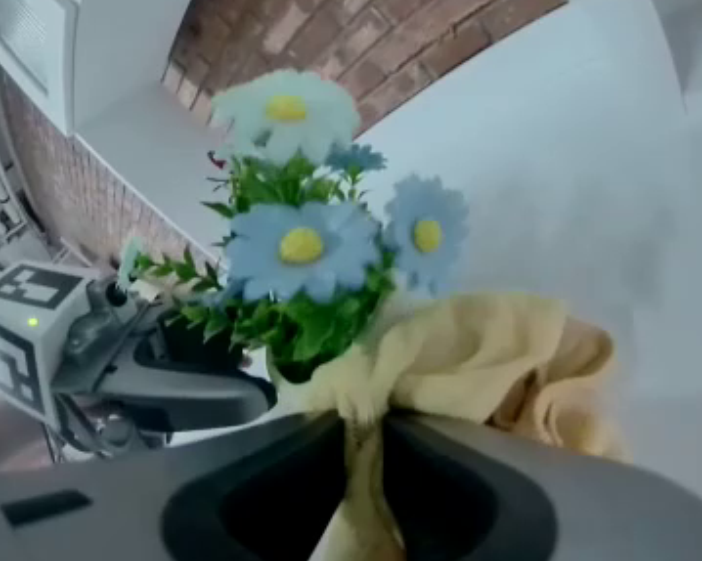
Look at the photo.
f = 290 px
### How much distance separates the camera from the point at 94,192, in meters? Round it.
Somewhere near 1.30 meters.

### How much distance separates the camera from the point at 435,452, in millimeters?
Roughly 74 millimeters.

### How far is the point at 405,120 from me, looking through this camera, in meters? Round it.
0.44 meters from the camera.

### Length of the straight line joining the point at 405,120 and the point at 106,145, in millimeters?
Close to 583 millimeters.

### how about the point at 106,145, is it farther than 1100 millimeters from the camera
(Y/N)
N.

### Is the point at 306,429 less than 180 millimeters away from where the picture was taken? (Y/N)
Y.

